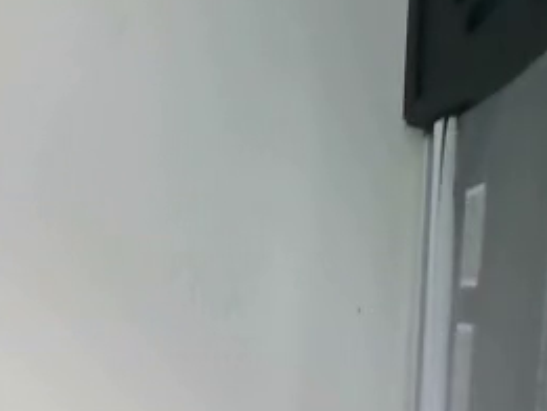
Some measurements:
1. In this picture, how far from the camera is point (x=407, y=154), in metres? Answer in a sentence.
Point (x=407, y=154) sits 0.408 metres from the camera.
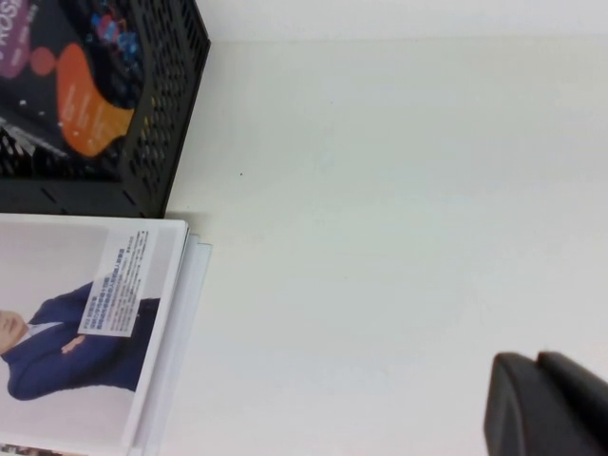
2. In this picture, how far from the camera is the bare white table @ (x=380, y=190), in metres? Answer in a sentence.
The bare white table @ (x=380, y=190) sits 0.561 metres from the camera.
